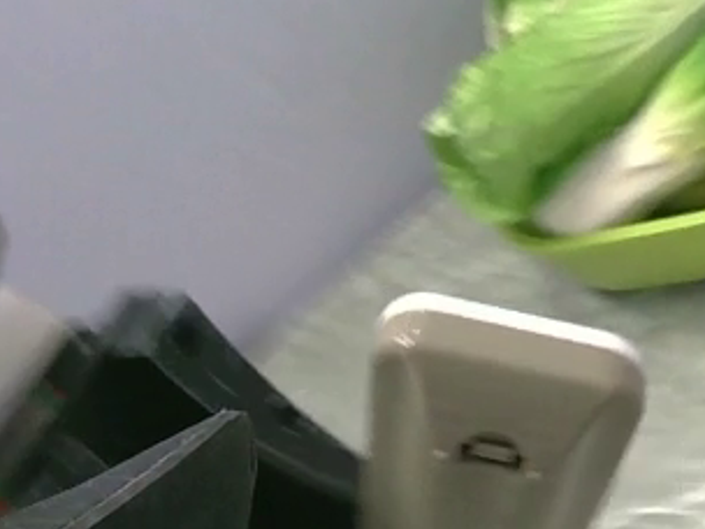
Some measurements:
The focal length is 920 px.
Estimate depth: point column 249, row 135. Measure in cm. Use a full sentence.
The distance from the camera to point column 249, row 135 is 71.4 centimetres.
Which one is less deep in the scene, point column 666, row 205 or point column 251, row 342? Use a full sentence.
Comparing point column 666, row 205 with point column 251, row 342, the nearer to the camera is point column 666, row 205.
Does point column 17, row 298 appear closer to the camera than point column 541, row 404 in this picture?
Nope.
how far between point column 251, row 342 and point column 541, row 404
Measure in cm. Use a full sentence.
Measured point to point, point column 251, row 342 and point column 541, row 404 are 64.2 centimetres apart.
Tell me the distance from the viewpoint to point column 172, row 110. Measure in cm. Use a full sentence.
The camera is separated from point column 172, row 110 by 68.5 centimetres.
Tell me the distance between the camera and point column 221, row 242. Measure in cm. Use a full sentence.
Measured from the camera, point column 221, row 242 is 74.5 centimetres away.
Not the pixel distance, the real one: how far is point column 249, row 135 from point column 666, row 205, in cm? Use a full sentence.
Point column 666, row 205 lies at a distance from point column 249, row 135 of about 33.6 centimetres.
